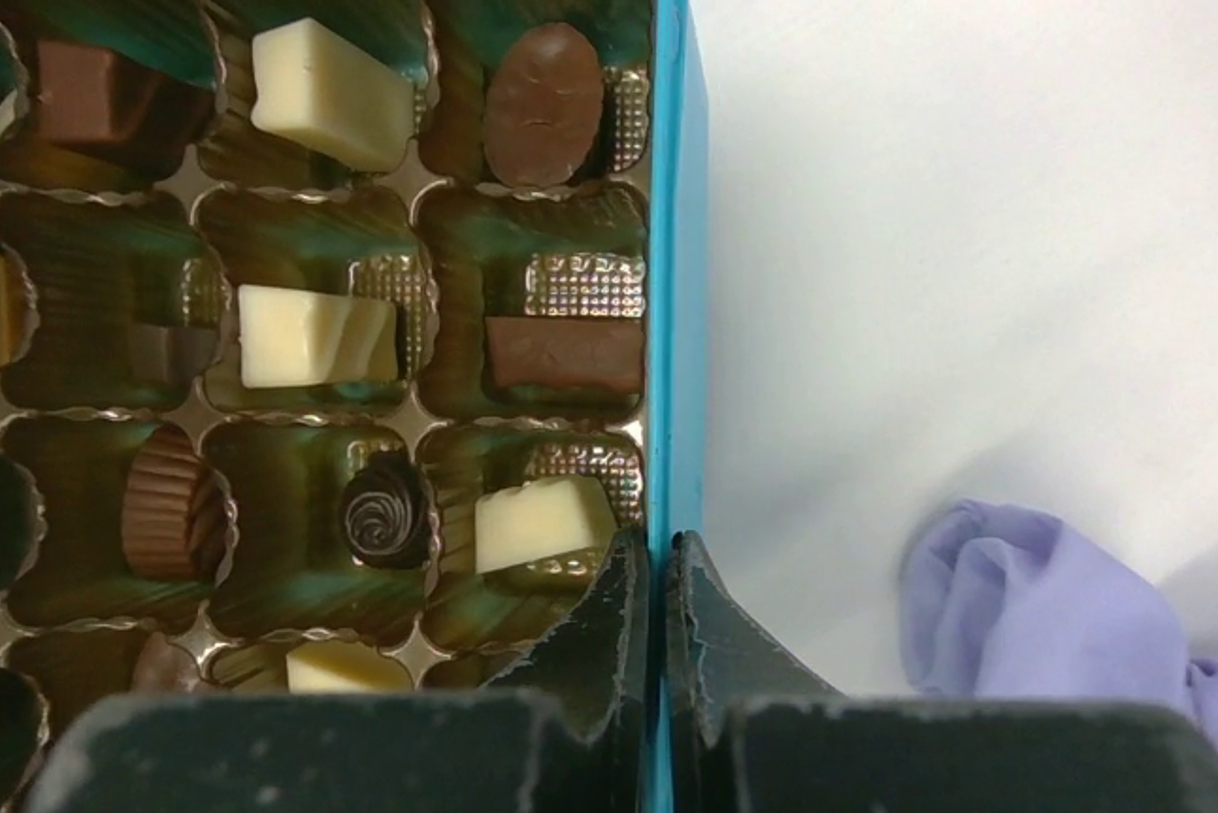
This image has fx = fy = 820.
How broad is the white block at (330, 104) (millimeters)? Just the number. 23
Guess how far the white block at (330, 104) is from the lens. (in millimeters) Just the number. 165
